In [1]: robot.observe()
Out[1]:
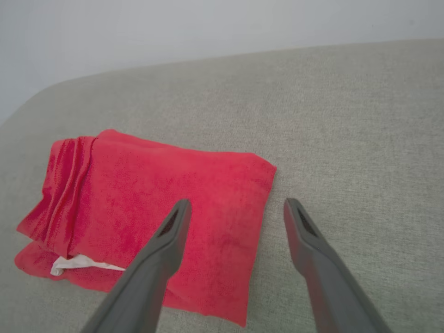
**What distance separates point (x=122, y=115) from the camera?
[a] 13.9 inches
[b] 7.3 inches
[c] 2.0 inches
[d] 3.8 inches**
a

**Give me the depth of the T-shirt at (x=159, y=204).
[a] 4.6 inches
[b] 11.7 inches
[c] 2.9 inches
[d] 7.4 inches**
d

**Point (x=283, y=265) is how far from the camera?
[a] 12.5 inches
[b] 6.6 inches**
b

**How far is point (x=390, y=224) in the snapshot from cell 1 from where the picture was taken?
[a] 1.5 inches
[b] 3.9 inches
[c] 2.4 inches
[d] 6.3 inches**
d

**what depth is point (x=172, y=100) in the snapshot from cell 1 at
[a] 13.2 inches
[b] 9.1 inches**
a

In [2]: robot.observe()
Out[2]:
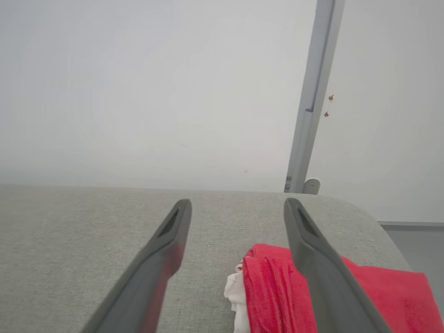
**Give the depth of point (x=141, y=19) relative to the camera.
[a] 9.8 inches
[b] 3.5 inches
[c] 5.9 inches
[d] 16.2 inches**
d

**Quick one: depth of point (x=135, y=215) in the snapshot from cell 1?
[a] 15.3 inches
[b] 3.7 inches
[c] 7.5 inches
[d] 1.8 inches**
c

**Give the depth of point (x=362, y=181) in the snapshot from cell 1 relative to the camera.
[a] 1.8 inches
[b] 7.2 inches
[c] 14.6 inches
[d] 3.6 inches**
b

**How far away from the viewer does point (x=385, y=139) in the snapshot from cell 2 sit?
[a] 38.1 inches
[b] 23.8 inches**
b

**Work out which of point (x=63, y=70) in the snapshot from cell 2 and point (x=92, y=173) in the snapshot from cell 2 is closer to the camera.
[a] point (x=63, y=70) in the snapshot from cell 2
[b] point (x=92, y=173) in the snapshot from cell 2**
a

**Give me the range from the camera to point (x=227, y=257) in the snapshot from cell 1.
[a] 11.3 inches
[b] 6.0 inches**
b

